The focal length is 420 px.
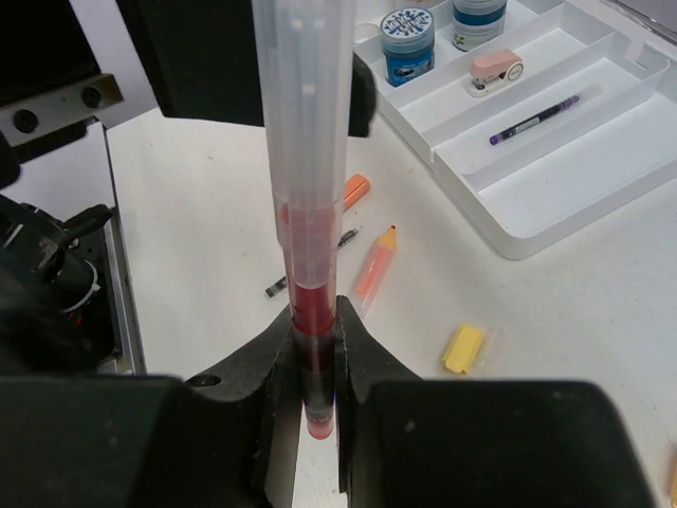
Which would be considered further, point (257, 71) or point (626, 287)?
point (626, 287)

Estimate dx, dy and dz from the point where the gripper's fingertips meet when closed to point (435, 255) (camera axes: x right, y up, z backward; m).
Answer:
(0.103, 0.021, -0.266)

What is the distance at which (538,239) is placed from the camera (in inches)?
14.62

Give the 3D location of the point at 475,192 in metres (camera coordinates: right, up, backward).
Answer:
(0.129, 0.064, -0.392)

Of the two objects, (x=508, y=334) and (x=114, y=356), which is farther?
(x=114, y=356)

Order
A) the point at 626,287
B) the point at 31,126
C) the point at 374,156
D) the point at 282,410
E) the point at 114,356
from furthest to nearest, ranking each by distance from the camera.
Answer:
the point at 374,156 > the point at 114,356 > the point at 626,287 > the point at 31,126 > the point at 282,410

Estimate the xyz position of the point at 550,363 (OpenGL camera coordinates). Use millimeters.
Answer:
(178, -87, -346)

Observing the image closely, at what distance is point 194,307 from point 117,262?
0.13m

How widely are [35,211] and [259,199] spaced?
22.2 cm

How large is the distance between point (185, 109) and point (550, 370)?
0.34 metres

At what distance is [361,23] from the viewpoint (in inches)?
23.63

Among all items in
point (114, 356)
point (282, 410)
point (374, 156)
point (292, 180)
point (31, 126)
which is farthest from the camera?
point (374, 156)

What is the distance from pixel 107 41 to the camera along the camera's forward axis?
1.893 ft

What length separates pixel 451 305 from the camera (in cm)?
38.8

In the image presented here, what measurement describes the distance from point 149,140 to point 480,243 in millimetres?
478

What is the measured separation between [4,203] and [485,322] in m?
0.44

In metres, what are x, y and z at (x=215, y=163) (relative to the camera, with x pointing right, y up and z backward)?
(-0.162, 0.127, -0.542)

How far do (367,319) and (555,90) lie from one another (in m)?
0.35

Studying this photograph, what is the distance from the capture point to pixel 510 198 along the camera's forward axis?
1.400ft

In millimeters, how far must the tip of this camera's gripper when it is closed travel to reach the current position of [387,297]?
261

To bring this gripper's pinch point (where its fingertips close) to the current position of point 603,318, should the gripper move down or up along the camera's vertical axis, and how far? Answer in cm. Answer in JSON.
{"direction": "down", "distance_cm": 3.4}

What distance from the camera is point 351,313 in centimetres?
12.5

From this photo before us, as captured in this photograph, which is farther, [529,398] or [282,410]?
[282,410]

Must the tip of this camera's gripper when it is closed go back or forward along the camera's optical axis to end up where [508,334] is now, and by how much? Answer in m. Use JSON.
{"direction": "forward", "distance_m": 0.214}

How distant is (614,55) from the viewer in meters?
0.48

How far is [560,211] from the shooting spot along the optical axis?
409 millimetres

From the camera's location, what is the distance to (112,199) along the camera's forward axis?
54.5 centimetres
